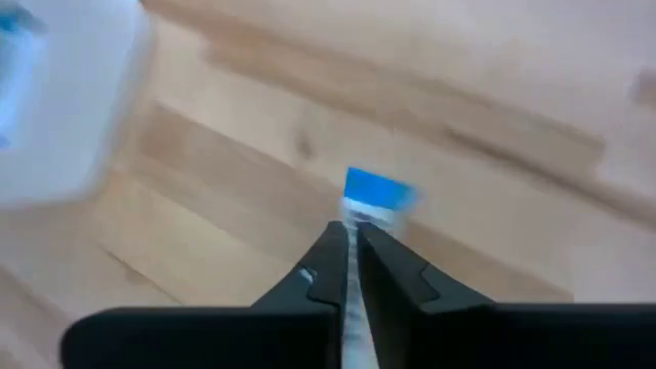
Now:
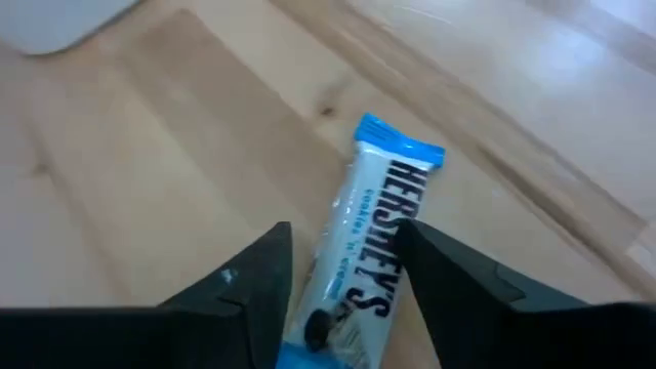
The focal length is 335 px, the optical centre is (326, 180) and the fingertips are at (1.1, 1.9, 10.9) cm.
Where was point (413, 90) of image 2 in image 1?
[365, 100]
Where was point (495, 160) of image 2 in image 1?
[457, 136]
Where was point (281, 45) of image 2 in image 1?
[242, 104]
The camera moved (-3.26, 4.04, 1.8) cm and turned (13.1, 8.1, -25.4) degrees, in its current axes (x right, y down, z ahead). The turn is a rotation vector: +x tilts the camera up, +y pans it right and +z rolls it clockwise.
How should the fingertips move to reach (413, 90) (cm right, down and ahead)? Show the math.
Match in image 1: (365, 100)
Lens distortion: small
Without the rotation = (365, 100) rotated by (-13.1, -8.1, 25.4) degrees = (331, 189)
Shift in y = 189 - 90 = 99 px
Pixels from centre = 189 - 180 = 9 px
Depth = (focal length * move down - pixels from centre * move ahead) / shift = (335 * 4.04 - 9 * 1.8) / 99 = (1353.4 - 16.2) / 99 = 1337.2 / 99 = 13.5 cm
Right of the camera = (x - centre x) * depth / focal length = (413 - 326) * 13.5 / 335 = 3.5 cm
Down from the camera = (y - centre y) * depth / focal length = (90 - 180) * 13.5 / 335 = -3.6 cm
Offset = (right, down, depth) - fingertips = (3.5, -3.6, 13.5) - (1.1, 1.9, 10.9) = (2.4, -5.5, 2.6) cm
Between the fingers? no
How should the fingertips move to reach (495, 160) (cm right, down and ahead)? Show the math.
Match in image 1: (457, 136)
Lens distortion: small
Without the rotation = (457, 136) rotated by (-13.1, -8.1, 25.4) degrees = (397, 259)
Shift in y = 259 - 160 = 99 px
Pixels from centre = 259 - 180 = 79 px
Depth = (focal length * move down - pixels from centre * move ahead) / shift = (335 * 4.04 - 79 * 1.8) / 99 = (1353.4 - 142.2) / 99 = 1211.2 / 99 = 12.2 cm
Right of the camera = (x - centre x) * depth / focal length = (495 - 326) * 12.2 / 335 = 6.2 cm
Down from the camera = (y - centre y) * depth / focal length = (160 - 180) * 12.2 / 335 = -0.7 cm
Offset = (right, down, depth) - fingertips = (6.2, -0.7, 12.2) - (1.1, 1.9, 10.9) = (5.1, -2.6, 1.3) cm
Between the fingers? no
